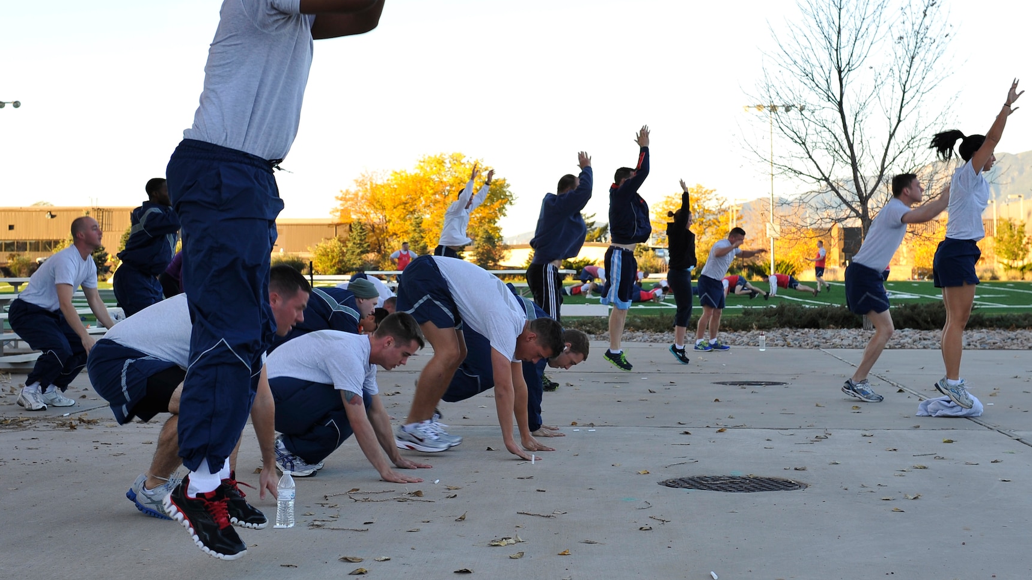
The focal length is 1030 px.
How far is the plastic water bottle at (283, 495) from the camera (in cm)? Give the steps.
Edge pixels: (288, 470), (283, 528)
Real span ≈ 21.4 cm
Span in pixels = sqrt((288 - 283)^2 + (528 - 470)^2) = 58 px
Distance from the camera = focal length * real span / span in pixels = 1030 * 21.4 / 58 = 380.0 cm
